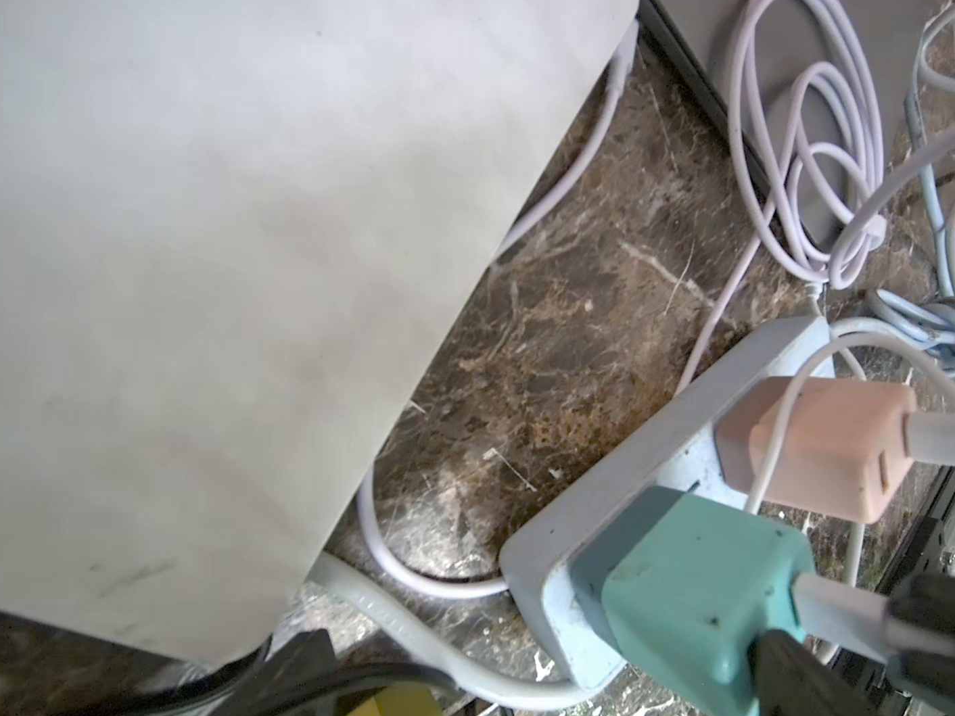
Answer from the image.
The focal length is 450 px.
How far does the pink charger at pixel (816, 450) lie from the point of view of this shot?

13.5 centimeters.

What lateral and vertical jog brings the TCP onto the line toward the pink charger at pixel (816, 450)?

8.2 centimeters right / 1.4 centimeters up.

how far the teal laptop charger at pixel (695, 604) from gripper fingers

3.5 centimeters.

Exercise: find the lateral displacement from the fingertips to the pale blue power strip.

1.8 centimeters right.

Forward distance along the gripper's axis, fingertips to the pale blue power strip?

4.3 centimeters.

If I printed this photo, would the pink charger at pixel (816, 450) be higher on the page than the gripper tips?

Yes.

